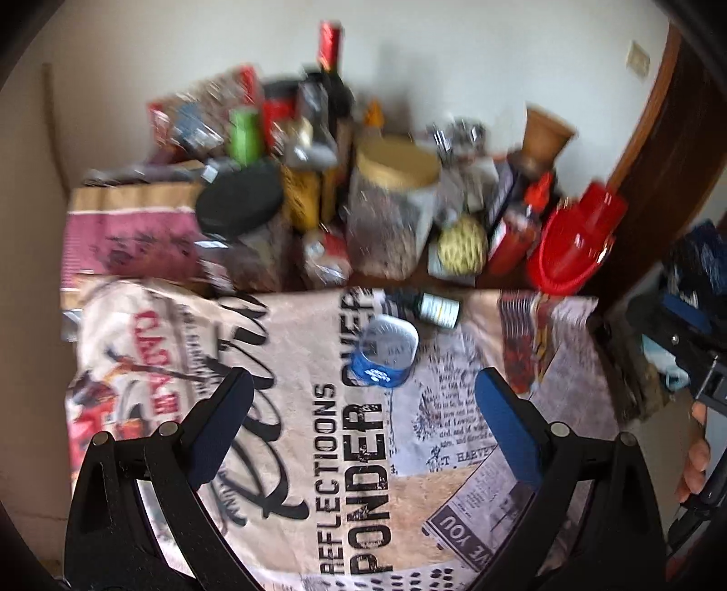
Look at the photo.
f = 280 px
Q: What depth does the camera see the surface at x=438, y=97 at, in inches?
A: 16 in.
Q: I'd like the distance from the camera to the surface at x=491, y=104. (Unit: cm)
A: 42 cm.
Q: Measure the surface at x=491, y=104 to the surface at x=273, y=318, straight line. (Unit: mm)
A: 546 mm.
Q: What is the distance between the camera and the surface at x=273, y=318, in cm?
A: 29 cm.
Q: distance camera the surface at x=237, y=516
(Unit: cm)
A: 18 cm.
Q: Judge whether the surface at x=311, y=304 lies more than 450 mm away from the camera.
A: No.
